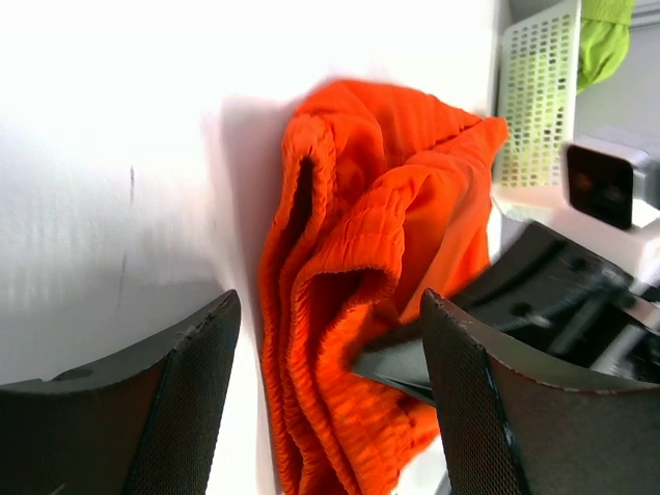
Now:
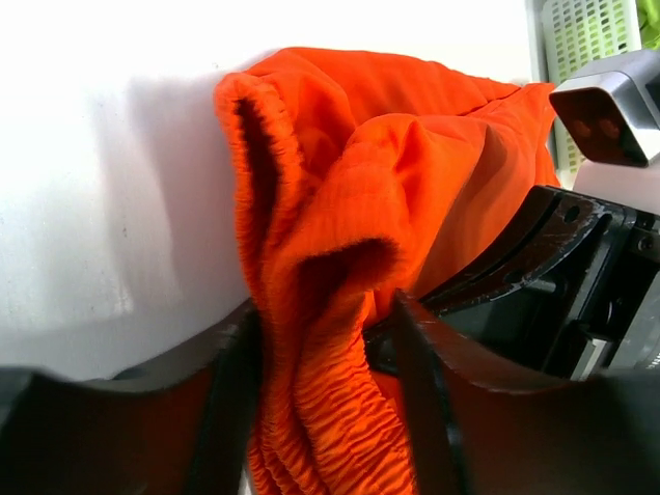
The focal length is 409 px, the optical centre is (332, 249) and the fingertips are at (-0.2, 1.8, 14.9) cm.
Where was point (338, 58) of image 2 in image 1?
[374, 92]
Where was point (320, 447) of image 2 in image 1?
[335, 416]
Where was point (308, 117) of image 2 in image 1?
[349, 151]
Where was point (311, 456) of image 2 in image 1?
[330, 421]
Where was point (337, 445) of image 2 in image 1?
[349, 417]
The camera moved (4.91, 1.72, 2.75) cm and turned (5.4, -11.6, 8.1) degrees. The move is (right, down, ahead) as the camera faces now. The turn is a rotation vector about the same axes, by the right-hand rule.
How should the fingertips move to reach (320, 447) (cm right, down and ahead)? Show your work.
Same point in image 1: (335, 416)
Lens distortion: small
With the camera's turn undone = (335, 416) rotated by (-5.4, 11.6, -8.1) degrees = (449, 460)
Shift in x = 449 - 320 = 129 px
Pixels from centre = 449 - 332 = 117 px
Depth = (focal length · move right - pixels from centre · move ahead) / shift = (409 · 4.91 - 117 · 2.75) / 129 = (2008.19 - 321.75) / 129 = 1686.44 / 129 = 13.1 cm
Right of the camera = (x - centre x) · depth / focal length = (320 - 332) · 13.1 / 409 = -0.4 cm
Down from the camera = (y - centre y) · depth / focal length = (447 - 249) · 13.1 / 409 = 6.3 cm
From the fingertips = (right, down, depth) - fingertips = (-0.4, 6.3, 13.1) - (-0.2, 1.8, 14.9) = (-0.2, 4.5, -1.8) cm
Between the fingers? maybe
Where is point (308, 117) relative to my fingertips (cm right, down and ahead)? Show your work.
Same point in image 1: (349, 151)
Lens distortion: small
With the camera's turn undone = (349, 151) rotated by (-5.4, 11.6, -8.1) degrees = (421, 182)
Shift in x = 421 - 308 = 113 px
Pixels from centre = 421 - 332 = 89 px
Depth = (focal length · move right - pixels from centre · move ahead) / shift = (409 · 4.91 - 89 · 2.75) / 113 = (2008.19 - 244.75) / 113 = 1763.44 / 113 = 15.6 cm
Right of the camera = (x - centre x) · depth / focal length = (308 - 332) · 15.6 / 409 = -0.9 cm
Down from the camera = (y - centre y) · depth / focal length = (117 - 249) · 15.6 / 409 = -5.0 cm
From the fingertips = (right, down, depth) - fingertips = (-0.9, -5.0, 15.6) - (-0.2, 1.8, 14.9) = (-0.7, -6.8, 0.7) cm
Between the fingers? no
